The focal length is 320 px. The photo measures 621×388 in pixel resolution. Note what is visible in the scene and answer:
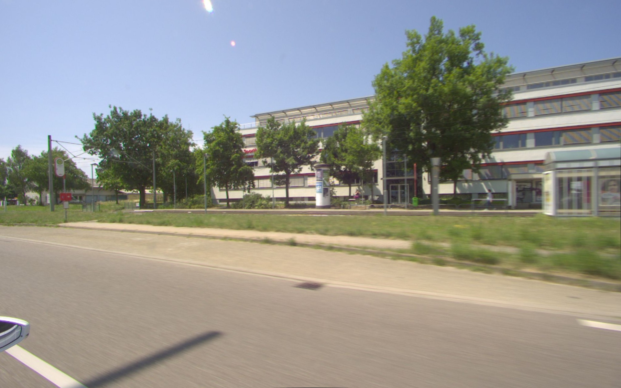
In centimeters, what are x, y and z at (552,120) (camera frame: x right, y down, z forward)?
(2513, -798, 3308)

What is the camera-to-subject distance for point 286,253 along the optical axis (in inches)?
350

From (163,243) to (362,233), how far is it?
7.05 m

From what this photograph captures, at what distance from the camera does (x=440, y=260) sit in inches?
279

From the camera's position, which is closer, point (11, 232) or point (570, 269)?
point (570, 269)

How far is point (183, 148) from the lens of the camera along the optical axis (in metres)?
41.7

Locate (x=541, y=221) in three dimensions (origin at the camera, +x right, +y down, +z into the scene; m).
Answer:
(9.60, 0.87, 13.19)

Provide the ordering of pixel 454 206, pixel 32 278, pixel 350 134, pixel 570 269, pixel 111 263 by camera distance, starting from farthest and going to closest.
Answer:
1. pixel 350 134
2. pixel 454 206
3. pixel 111 263
4. pixel 32 278
5. pixel 570 269

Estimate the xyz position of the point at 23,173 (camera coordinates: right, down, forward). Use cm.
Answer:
(-5912, -528, 6530)

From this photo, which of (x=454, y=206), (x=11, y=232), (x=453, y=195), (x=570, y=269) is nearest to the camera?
(x=570, y=269)

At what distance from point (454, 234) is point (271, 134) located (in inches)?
1058

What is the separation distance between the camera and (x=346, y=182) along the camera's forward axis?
39.5 m

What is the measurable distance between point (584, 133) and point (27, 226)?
47.7m

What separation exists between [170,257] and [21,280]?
3.15m

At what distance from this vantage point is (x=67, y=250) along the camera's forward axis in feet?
34.7

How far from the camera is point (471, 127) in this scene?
25.3m

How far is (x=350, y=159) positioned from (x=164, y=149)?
2569cm

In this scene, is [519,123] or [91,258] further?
[519,123]

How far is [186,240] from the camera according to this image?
39.3 ft

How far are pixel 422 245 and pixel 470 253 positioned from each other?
119cm

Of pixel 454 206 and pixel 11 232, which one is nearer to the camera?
pixel 11 232

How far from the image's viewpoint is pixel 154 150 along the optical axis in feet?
145

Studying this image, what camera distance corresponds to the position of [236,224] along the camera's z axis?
14799mm
